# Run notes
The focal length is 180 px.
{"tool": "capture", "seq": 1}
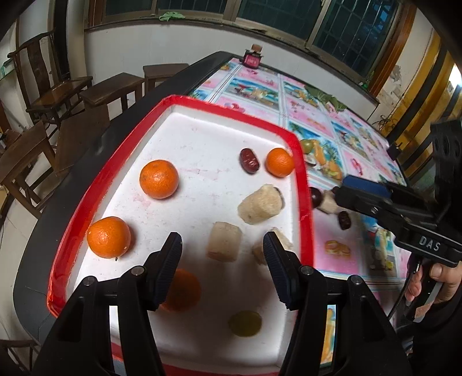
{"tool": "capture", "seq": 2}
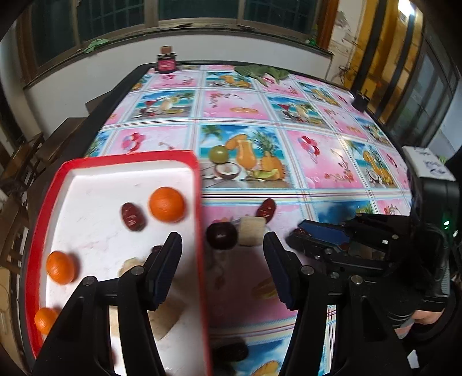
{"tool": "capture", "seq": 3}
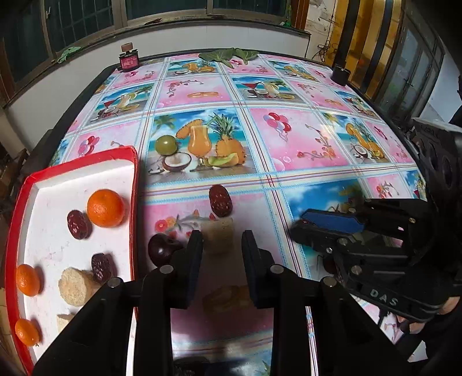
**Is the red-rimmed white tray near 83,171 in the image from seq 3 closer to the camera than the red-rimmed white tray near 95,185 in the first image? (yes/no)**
no

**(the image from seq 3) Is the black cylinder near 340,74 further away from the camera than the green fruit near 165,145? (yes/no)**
yes

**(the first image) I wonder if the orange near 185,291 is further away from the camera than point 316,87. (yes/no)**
no

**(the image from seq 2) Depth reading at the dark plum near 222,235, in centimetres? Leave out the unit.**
15.7

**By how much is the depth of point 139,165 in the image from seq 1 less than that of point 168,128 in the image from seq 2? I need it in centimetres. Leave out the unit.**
8.9

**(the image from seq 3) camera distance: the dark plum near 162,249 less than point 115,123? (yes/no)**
yes

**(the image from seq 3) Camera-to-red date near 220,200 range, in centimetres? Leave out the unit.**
15.2

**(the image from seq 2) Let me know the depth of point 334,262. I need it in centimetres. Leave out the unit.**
11.1

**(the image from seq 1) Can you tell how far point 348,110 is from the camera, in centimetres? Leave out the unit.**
55.5

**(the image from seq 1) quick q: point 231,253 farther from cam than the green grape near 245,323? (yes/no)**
yes

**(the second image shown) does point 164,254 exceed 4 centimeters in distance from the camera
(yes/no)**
yes

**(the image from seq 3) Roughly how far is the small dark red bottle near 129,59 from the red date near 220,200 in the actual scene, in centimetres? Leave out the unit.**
50.5

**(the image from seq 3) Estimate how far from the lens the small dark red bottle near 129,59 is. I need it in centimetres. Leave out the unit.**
35.5

